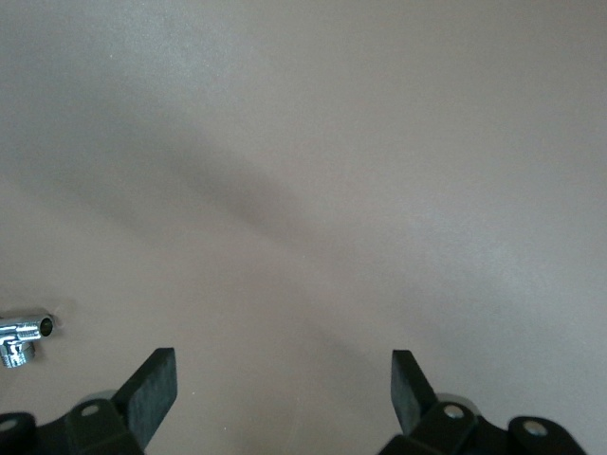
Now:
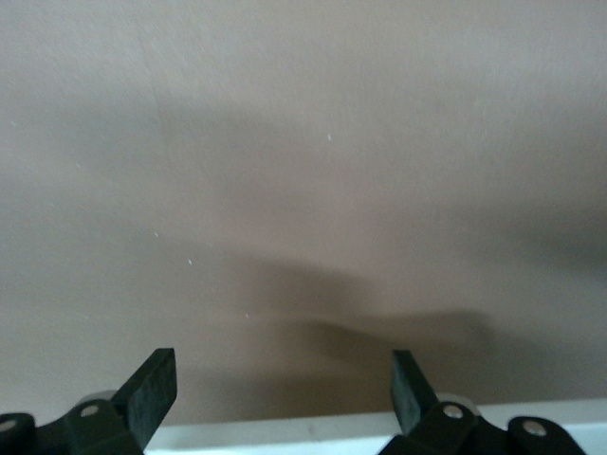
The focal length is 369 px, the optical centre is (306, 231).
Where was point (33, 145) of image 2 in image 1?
[203, 412]
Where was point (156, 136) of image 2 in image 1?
[287, 435]
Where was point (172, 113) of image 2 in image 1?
[303, 427]
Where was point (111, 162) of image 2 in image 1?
[251, 438]
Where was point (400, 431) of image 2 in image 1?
on the gripper
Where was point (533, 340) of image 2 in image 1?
out of view
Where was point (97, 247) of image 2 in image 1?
out of view
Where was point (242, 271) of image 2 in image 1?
out of view
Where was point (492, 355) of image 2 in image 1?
out of view
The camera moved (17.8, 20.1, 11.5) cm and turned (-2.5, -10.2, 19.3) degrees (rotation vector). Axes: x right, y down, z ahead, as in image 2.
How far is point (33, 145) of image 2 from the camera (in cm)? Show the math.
In image 1: (203, 412)
Lens distortion: small
With the camera's turn undone = (203, 412) rotated by (2.5, 10.2, -19.3) degrees = (331, 402)
Disparity in x = 331 - 33 = 298 px
Pixels from centre = 331 - 306 = 25 px
Depth = (focal length × move right - pixels from centre × move ahead) / disparity = (369 × 17.8 - 25 × 11.5) / 298 = (6568.2 - 287.5) / 298 = 6280.7 / 298 = 21.1 cm
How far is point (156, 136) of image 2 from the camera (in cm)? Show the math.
In image 1: (287, 435)
Lens distortion: small
With the camera's turn undone = (287, 435) rotated by (2.5, 10.2, -19.3) degrees = (418, 403)
Disparity in y = 403 - 136 = 267 px
Pixels from centre = 403 - 231 = 172 px
Depth = (focal length × move down - pixels from centre × move ahead) / disparity = (369 × 20.1 - 172 × 11.5) / 267 = (7416.9 - 1978) / 267 = 5438.9 / 267 = 20.4 cm
